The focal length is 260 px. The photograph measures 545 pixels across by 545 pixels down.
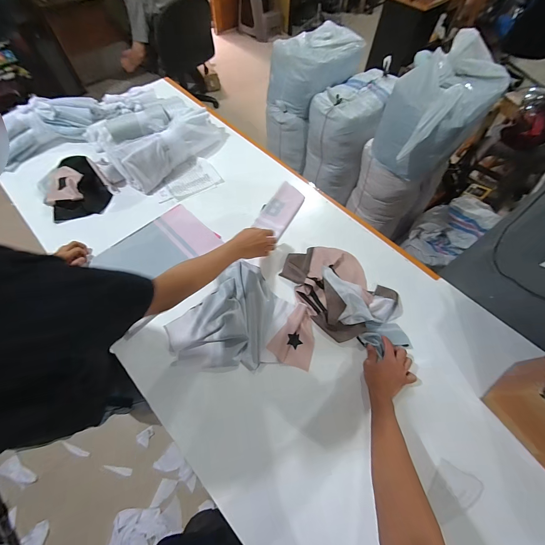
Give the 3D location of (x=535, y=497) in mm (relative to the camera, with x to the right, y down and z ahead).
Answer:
(536, 457, 538)

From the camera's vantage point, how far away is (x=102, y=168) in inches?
33.84

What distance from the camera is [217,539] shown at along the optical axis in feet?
1.75

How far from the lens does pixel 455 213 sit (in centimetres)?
158.9

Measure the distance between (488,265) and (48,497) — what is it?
6.098 ft

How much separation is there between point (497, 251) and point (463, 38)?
39.32 inches

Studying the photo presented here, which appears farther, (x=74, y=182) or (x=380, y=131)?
(x=380, y=131)

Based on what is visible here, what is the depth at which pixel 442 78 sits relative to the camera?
1.08m

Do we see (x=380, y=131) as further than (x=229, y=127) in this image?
Yes

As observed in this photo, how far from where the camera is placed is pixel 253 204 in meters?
0.90

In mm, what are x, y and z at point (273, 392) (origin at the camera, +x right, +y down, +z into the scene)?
(3, 285, 628)

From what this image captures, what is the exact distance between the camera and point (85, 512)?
112.3 cm

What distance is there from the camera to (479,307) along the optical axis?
72.7 centimetres

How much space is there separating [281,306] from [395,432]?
0.37 meters

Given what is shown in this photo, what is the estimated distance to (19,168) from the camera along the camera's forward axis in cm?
89.4

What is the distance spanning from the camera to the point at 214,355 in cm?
64.9

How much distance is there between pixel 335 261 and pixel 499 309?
454mm

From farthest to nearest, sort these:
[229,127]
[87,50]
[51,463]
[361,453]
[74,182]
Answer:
[87,50]
[51,463]
[229,127]
[74,182]
[361,453]

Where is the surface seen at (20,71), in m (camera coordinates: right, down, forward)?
(-1.470, -1.173, 1.545)

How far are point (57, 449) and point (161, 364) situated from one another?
1089 millimetres

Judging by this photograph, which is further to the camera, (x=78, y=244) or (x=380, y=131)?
(x=380, y=131)

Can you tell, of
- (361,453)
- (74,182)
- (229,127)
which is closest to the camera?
(361,453)

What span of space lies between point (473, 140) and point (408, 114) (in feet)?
2.29
